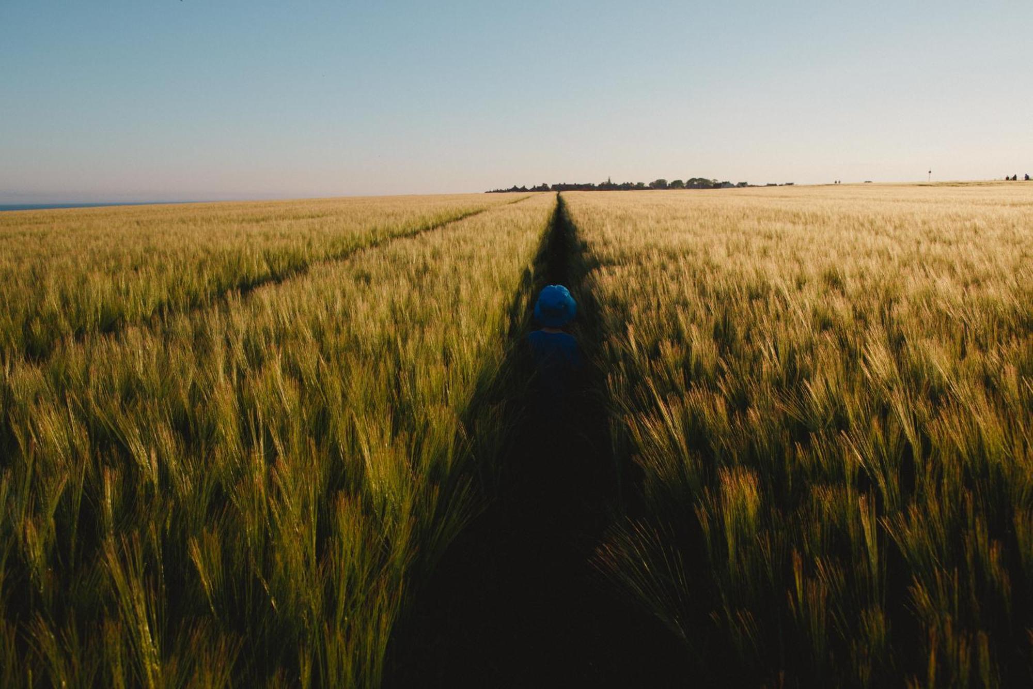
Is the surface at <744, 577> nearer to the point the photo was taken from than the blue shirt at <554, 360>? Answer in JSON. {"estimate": true}
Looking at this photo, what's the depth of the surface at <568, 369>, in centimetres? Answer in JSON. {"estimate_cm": 299.4}
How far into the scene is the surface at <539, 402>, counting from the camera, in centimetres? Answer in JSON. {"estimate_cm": 290.6}
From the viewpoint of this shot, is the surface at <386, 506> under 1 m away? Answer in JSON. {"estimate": false}
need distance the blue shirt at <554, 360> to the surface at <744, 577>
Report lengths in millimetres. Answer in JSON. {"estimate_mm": 1843}
